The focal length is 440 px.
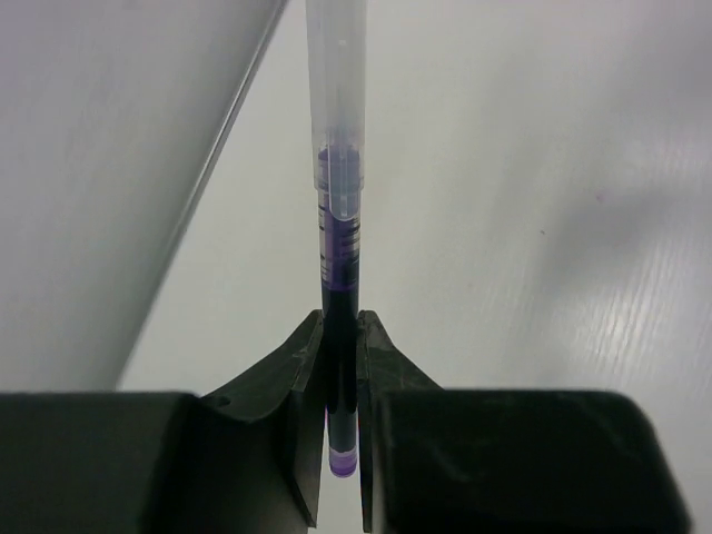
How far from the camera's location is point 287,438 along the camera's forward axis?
68 millimetres

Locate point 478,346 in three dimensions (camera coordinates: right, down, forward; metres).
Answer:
(0.086, 0.053, 0.313)

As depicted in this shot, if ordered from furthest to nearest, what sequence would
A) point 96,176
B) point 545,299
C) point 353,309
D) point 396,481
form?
point 96,176, point 545,299, point 353,309, point 396,481

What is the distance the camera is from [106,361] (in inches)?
22.03

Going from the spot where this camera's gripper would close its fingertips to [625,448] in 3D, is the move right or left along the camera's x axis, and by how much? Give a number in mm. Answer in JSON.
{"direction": "right", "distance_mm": 26}

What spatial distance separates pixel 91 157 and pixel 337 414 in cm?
51.0

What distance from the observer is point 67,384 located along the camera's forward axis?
545 mm

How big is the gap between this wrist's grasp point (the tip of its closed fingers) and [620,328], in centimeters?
21.2

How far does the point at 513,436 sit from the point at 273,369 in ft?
0.224

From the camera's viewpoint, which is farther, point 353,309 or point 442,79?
point 442,79

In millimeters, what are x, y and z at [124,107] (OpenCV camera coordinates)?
(-279, -196, 510)

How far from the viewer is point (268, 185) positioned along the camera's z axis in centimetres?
47.6

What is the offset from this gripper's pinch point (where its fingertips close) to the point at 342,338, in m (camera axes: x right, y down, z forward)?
(0.001, 0.002, -0.030)

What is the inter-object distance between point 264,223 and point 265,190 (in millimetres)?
40

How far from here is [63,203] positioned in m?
0.489

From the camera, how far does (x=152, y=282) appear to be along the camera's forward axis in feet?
1.829

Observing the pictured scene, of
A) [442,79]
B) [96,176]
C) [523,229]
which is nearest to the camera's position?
[523,229]

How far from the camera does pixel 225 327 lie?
1.455ft

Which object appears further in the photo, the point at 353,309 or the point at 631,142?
the point at 631,142

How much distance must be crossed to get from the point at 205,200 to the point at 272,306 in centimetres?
18.7

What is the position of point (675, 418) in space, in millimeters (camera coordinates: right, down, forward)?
(182, 84, 246)

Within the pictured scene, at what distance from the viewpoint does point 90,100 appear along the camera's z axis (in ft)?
1.584

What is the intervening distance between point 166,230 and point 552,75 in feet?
1.610

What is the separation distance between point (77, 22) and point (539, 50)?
465mm

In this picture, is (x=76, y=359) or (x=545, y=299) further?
(x=76, y=359)

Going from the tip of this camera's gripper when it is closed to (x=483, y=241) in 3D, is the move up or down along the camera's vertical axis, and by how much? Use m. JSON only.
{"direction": "up", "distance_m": 0.040}

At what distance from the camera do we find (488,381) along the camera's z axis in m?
0.303
